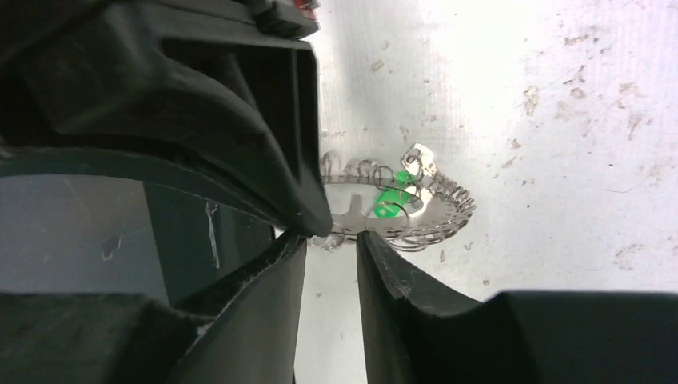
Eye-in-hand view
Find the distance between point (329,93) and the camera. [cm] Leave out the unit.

29.8

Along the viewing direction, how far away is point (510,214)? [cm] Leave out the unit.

29.1

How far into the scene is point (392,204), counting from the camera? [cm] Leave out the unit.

30.4

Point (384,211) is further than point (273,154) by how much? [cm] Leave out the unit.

20.8

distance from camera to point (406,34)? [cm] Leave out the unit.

27.4

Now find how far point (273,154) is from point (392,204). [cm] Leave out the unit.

21.7

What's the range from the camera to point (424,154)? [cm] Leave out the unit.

29.4

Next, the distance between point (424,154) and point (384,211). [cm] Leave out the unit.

6.0

